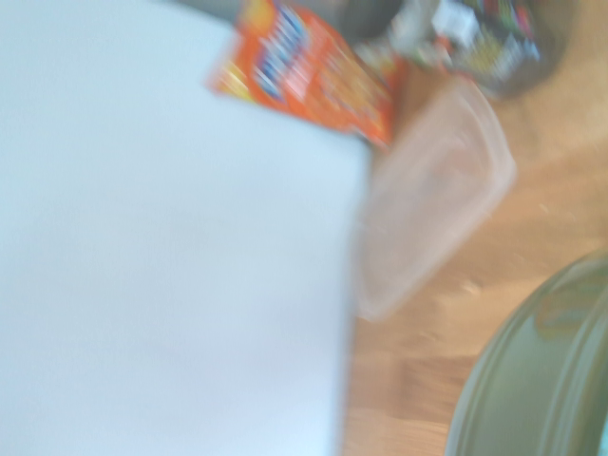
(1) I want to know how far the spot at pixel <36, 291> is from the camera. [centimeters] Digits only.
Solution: 42.4
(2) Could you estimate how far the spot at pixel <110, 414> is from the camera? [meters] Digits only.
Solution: 0.435
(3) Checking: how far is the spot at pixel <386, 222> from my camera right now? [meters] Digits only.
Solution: 0.541
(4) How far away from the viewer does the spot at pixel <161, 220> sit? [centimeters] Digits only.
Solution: 48.8
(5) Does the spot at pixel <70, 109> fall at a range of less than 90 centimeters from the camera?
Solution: Yes.
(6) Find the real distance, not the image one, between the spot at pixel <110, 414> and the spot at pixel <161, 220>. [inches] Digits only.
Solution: 6.2
